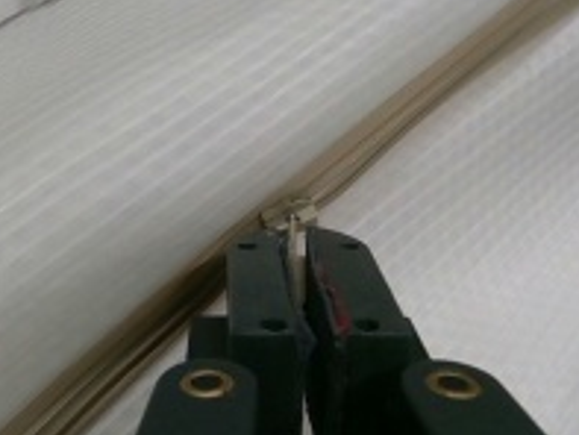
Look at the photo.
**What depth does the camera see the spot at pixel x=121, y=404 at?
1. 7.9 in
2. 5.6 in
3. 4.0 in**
3

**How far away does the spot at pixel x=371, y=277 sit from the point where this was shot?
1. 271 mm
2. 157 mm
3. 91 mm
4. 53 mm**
3

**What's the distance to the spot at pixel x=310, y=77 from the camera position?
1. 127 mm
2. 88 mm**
1

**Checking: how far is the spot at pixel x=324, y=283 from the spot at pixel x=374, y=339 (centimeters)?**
1.5 cm

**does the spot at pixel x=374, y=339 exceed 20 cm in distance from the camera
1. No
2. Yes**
1

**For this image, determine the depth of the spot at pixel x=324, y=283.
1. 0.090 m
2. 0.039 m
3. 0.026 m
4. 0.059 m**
1

